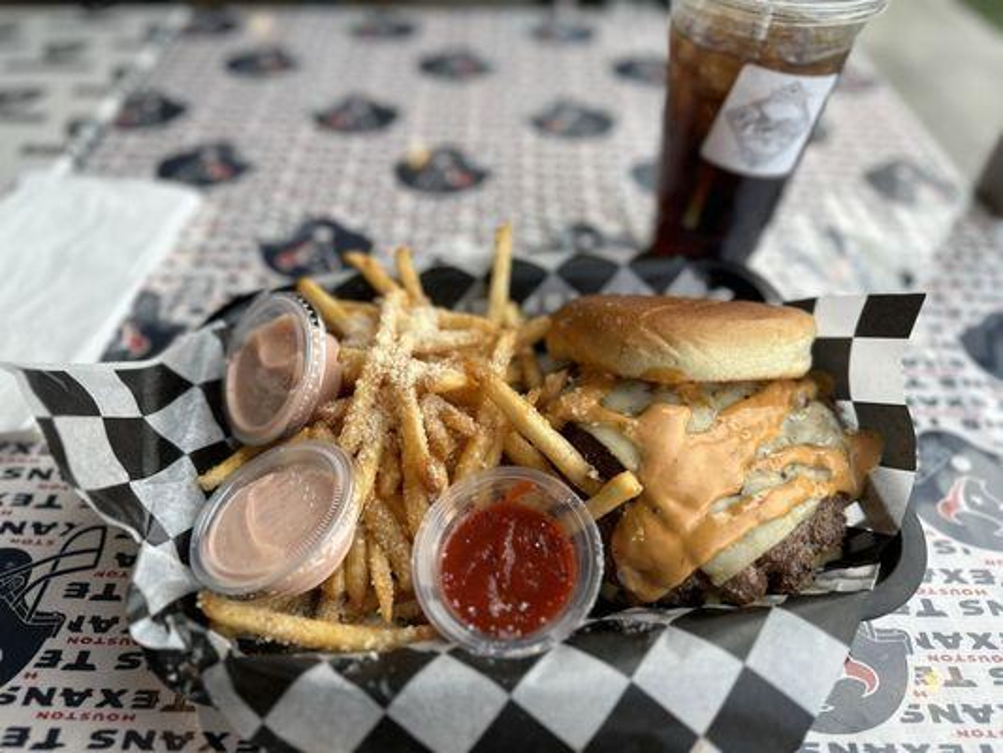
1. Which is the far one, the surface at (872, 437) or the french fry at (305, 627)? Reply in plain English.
Of the surface at (872, 437) and the french fry at (305, 627), the one with the larger depth is the surface at (872, 437).
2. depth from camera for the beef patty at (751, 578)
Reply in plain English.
The beef patty at (751, 578) appears at a camera distance of 0.386 m.
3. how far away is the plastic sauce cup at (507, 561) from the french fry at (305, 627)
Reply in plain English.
The actual distance between the french fry at (305, 627) and the plastic sauce cup at (507, 561) is close to 0.072 m.
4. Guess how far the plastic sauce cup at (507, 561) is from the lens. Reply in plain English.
The z-distance from the camera to the plastic sauce cup at (507, 561) is 0.389 m.
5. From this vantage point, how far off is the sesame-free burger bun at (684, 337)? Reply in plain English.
The depth of the sesame-free burger bun at (684, 337) is 0.411 m.
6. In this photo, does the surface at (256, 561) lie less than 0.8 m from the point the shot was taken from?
yes
